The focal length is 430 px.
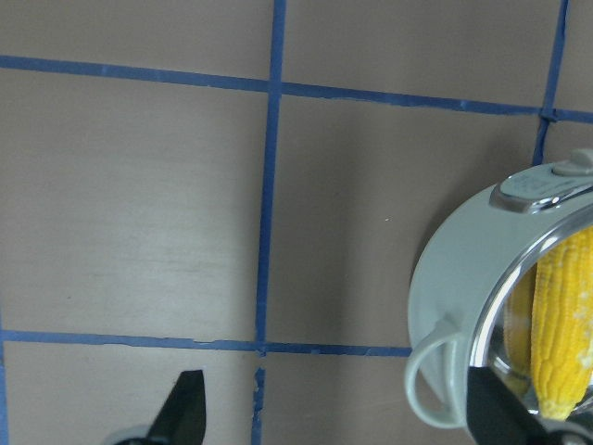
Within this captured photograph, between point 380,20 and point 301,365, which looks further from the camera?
point 301,365

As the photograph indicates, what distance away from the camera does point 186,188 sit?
1.227 feet

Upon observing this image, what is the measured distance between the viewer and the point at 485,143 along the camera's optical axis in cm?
38.5

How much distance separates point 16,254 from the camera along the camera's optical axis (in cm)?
37.4

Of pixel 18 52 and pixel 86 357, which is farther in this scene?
pixel 86 357

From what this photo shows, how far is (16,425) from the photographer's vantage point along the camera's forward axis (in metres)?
0.40

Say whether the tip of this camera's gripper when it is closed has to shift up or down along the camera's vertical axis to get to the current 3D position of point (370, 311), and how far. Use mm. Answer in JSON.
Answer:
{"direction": "down", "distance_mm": 26}

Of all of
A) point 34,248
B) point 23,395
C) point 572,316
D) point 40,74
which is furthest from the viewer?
point 23,395

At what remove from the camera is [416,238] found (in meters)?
0.40

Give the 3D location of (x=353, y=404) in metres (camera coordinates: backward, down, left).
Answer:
(-0.424, 0.178, -0.054)

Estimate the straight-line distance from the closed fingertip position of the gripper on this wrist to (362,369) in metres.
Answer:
0.28

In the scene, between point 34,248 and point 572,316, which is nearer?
point 572,316

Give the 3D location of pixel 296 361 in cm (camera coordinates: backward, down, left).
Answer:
(-41.1, 13.1, 0.3)

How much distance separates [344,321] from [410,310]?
0.219 ft

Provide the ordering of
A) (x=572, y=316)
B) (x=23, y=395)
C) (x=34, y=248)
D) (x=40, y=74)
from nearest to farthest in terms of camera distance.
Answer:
1. (x=572, y=316)
2. (x=40, y=74)
3. (x=34, y=248)
4. (x=23, y=395)

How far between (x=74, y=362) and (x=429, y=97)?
0.40 m

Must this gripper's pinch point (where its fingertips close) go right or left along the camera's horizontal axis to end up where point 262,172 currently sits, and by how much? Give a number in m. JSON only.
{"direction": "left", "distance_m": 0.044}

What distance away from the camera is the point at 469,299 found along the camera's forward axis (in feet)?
0.94

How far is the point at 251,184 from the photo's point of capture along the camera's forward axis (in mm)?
377

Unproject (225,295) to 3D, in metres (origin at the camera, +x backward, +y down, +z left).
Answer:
(-0.394, 0.065, 0.067)

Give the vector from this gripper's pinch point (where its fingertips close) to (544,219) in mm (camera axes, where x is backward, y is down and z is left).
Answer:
(-115, -61, -145)

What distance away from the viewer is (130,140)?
0.36m

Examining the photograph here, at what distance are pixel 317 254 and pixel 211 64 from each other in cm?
18.7

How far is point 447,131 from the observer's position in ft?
1.25

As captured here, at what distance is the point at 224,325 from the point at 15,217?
204 mm

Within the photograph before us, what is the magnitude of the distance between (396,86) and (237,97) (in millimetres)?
136

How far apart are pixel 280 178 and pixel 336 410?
23.5cm
